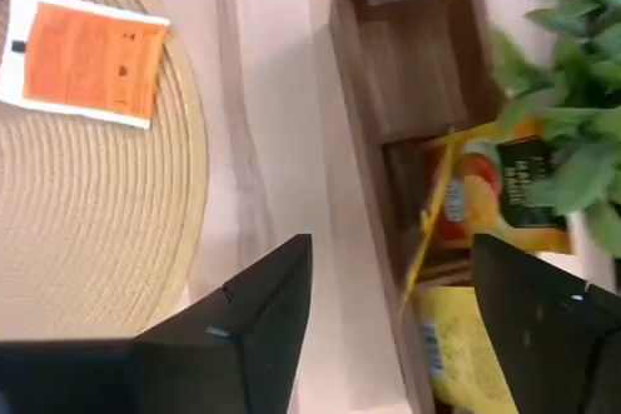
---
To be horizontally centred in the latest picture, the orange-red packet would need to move right.
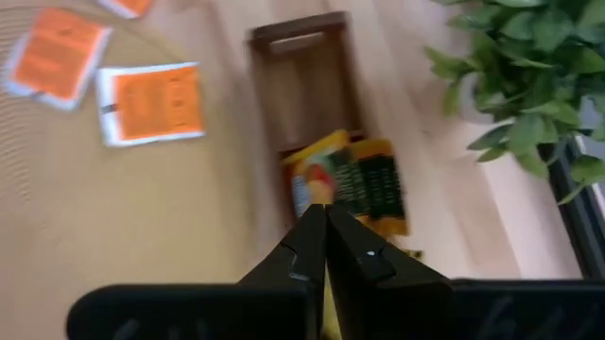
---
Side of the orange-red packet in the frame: left.
